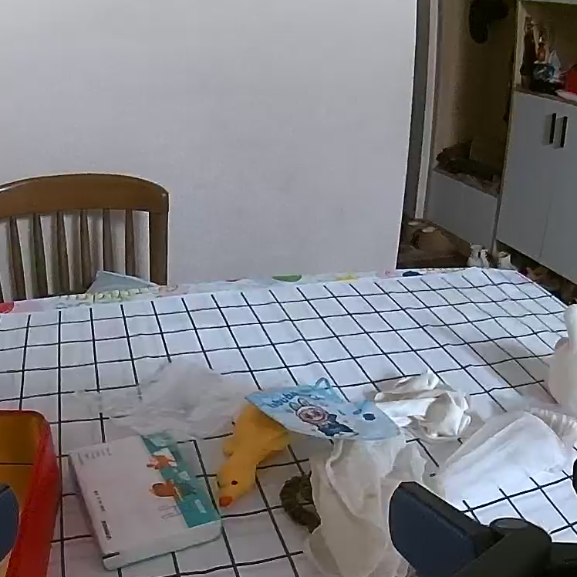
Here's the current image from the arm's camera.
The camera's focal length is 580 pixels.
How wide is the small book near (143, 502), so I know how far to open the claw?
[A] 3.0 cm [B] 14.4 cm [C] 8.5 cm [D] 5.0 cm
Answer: [C] 8.5 cm
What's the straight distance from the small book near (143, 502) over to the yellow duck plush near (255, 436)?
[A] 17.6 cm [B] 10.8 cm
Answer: [B] 10.8 cm
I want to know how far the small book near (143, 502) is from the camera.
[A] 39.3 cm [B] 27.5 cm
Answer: [A] 39.3 cm
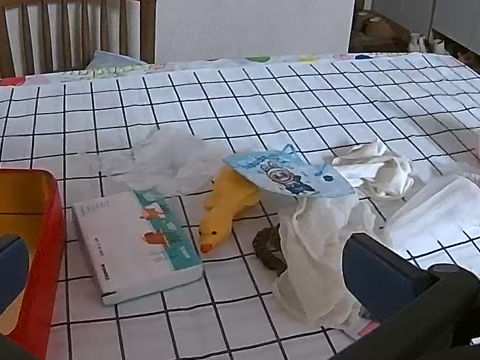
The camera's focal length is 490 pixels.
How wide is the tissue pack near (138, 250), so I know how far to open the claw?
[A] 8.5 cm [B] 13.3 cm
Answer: [A] 8.5 cm
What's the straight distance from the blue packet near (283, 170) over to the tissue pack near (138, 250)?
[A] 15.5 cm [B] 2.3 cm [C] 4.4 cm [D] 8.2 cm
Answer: [A] 15.5 cm
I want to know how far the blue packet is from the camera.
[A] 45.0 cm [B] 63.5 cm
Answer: [A] 45.0 cm
